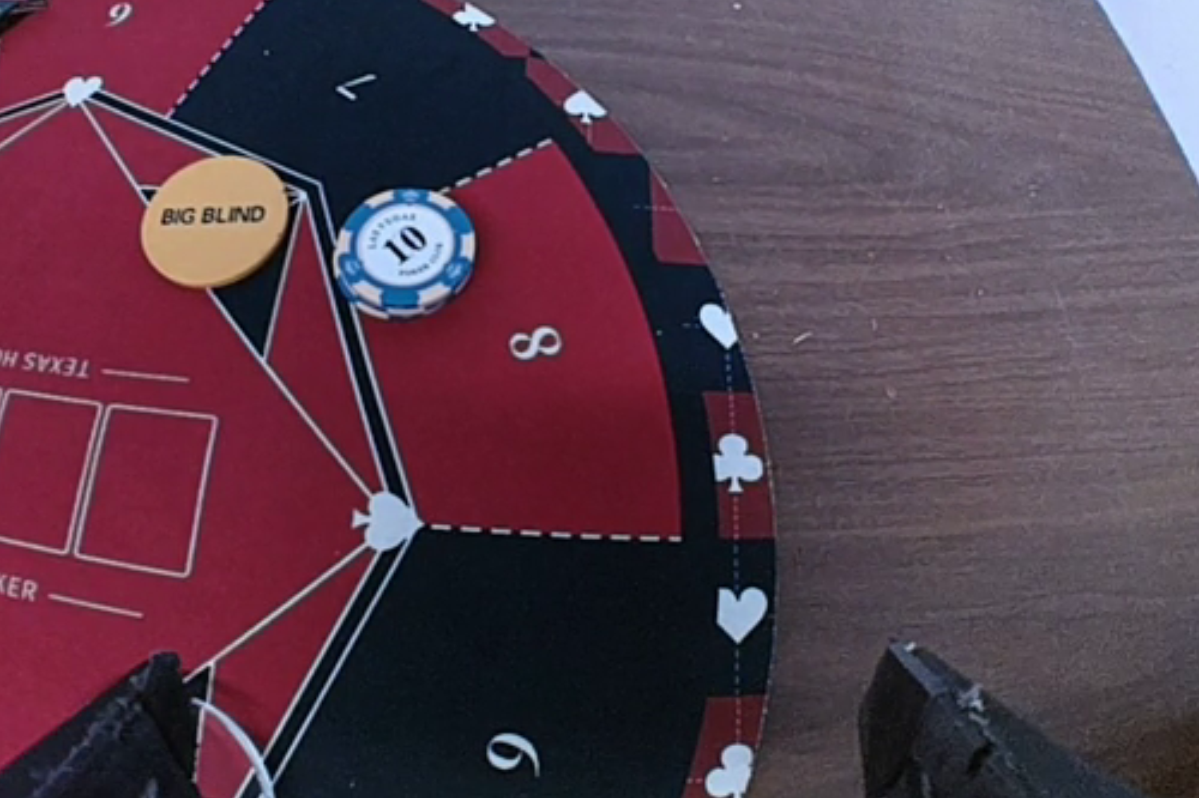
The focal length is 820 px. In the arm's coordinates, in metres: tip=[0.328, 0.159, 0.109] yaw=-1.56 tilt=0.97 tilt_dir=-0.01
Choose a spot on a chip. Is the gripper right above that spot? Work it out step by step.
Chip: at (404, 260)
Going straight down, the gripper lands at: (525, 723)
Error right in the image ≈ -0.033 m
Error up in the image ≈ 0.123 m
Image right, in the arm's axes = (cos(yaw), sin(yaw)) = (cos(-1.56), sin(-1.56)) = (0.011, -1.000)
Image up, in the arm's axes = (-sin(yaw), cos(yaw)) = (1.000, 0.011)
Move = error right * image right + error up * image up = -0.033 * (0.011, -1.000) + 0.123 * (1.000, 0.011) = (0.123, 0.034) m
New position = tip + move = (0.328, 0.159) + (0.123, 0.034) = (0.451, 0.193) m
Distance to move = sqrt(0.123^2 + 0.034^2) = 0.128 m
Lined up (within 0.02 m)? 0.128 >= 0.02, so no
